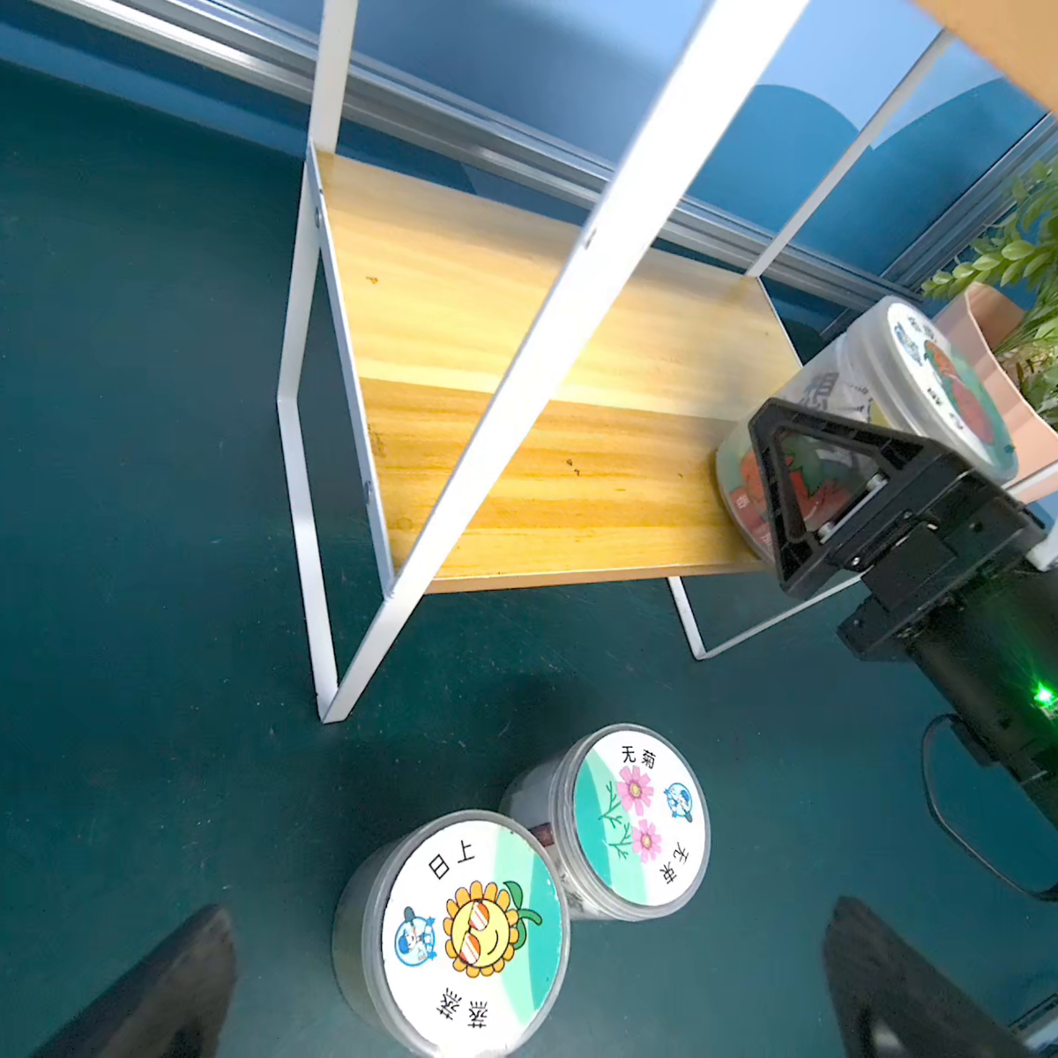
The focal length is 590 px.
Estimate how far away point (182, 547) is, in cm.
31.1
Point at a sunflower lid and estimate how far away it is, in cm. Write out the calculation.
Position in the image: (473, 920)
Edges: (381, 935), (564, 935)
Apparent span = 564 - 381 = 183 px
Real span ≈ 7.3 cm
Distance = focal length × real span / apparent span = 590 × 7.3 / 183 = 23.5 cm
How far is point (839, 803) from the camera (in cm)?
44.8
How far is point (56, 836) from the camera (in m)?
0.244
